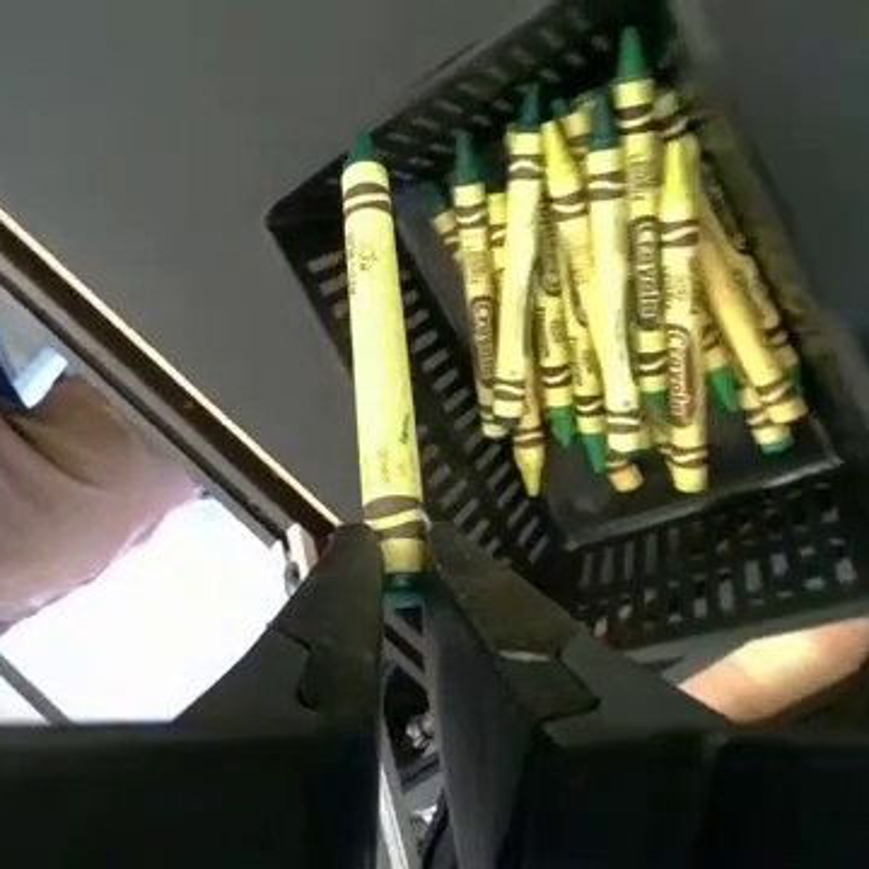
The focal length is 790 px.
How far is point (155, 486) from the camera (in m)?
0.826
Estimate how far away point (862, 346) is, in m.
0.210
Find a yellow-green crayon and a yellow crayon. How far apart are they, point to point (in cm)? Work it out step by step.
Yellow-green crayon: pixel (377, 334), depth ≈ 12.6 cm
Yellow crayon: pixel (679, 213), depth ≈ 18.8 cm
Offset in the image plane ≈ 8.4 cm
Depth offset = 18.8 − 12.6 = 6.2 cm
Straight-line distance = √(offset in the image plane² + depth offset²) = √(8.4² + 6.2²) = 10.4 cm
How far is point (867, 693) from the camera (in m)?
0.151
